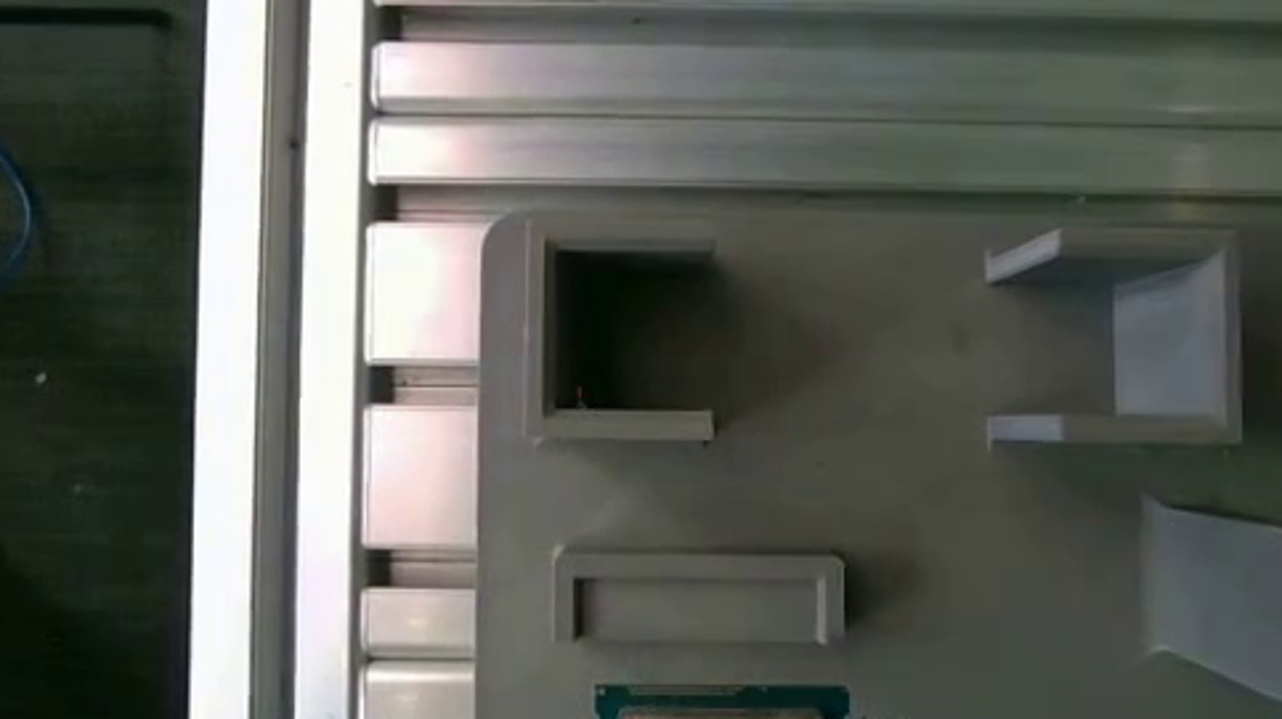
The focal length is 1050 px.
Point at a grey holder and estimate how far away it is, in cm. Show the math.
Location: (1166, 282)
Edges: (1113, 229), (1113, 441)
Span in pixels = 441 - 229 = 212 px
Real span ≈ 3.8 cm
Distance from the camera = focal length * real span / span in pixels = 1050 * 3.8 / 212 = 18.8 cm
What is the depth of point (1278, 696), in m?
0.18
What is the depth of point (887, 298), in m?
0.22
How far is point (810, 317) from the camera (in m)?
0.22
